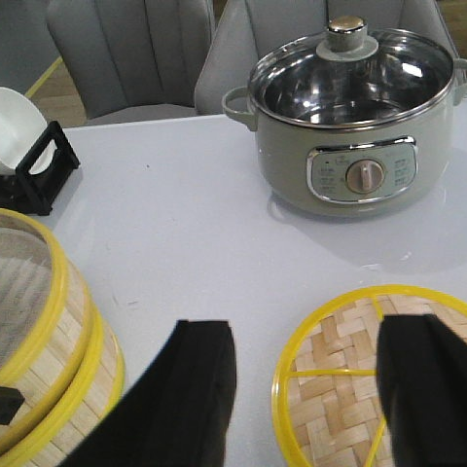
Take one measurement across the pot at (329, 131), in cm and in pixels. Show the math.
Actual size ≈ 25.3 cm
Opposite edges: (250, 77), (448, 157)
Size in the image = √((448 - 250)² + (157 - 77)²) = 214 px
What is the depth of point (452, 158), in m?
0.656
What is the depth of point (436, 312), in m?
0.449
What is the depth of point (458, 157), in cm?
65.6
